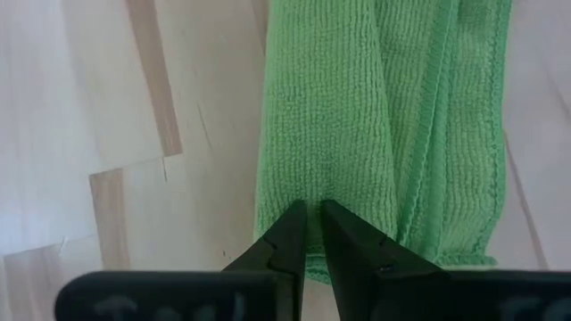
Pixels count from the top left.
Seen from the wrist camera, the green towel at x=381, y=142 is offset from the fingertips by 2.4 cm to the right.
